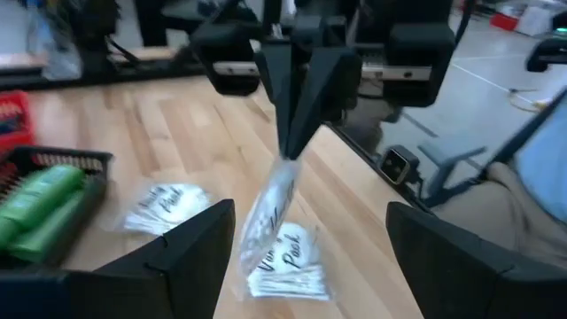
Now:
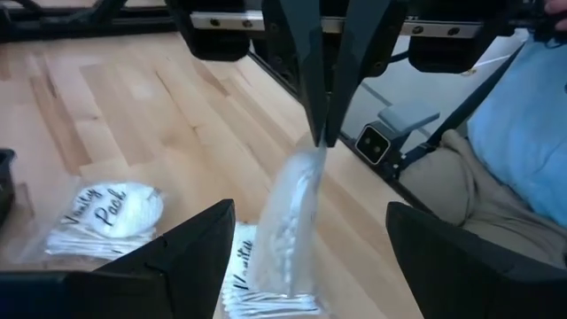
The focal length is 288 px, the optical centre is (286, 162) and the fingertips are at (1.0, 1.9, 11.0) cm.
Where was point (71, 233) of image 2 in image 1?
[142, 215]
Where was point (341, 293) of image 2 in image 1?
[349, 287]
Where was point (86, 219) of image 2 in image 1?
[153, 206]
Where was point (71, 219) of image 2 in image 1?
[143, 205]
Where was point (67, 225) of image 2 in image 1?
[140, 210]
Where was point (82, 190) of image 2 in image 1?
[152, 187]
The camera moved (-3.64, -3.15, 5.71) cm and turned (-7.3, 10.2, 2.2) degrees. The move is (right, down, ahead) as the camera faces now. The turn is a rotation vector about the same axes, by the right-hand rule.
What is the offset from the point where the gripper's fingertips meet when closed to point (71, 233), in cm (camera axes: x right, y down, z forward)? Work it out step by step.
Same point in image 1: (142, 215)
Lens distortion: small
With the camera's turn undone = (142, 215) rotated by (7.3, -10.2, -2.2) degrees = (76, 189)
Shift in y = 189 - 233 = -44 px
Pixels from centre = 189 - 162 = 27 px
Depth = (focal length * move down - pixels from centre * move ahead) / shift = (288 * (-3.15) - 27 * 5.71) / (-44) = (-907.2 - 154.17) / (-44) = -1061.37 / (-44) = 24.1 cm
Right of the camera ≈ -18.2 cm
Down from the camera ≈ 6.1 cm
Offset = (right, down, depth) - fingertips = (-18.2, 6.1, 24.1) - (1.0, 1.9, 11.0) = (-19.2, 4.2, 13.1) cm
Between the fingers? no
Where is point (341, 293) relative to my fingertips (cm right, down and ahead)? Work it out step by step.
Same point in image 1: (349, 287)
Lens distortion: small
With the camera's turn undone = (349, 287) rotated by (7.3, -10.2, -2.2) degrees = (299, 242)
Shift in y = 242 - 293 = -51 px
Pixels from centre = 242 - 162 = 80 px
Depth = (focal length * move down - pixels from centre * move ahead) / shift = (288 * (-3.15) - 80 * 5.71) / (-51) = (-907.2 - 456.8) / (-51) = -1364 / (-51) = 26.7 cm
Right of the camera ≈ 5.2 cm
Down from the camera ≈ 12.3 cm
Offset = (right, down, depth) - fingertips = (5.2, 12.3, 26.7) - (1.0, 1.9, 11.0) = (4.2, 10.4, 15.7) cm
Between the fingers? no
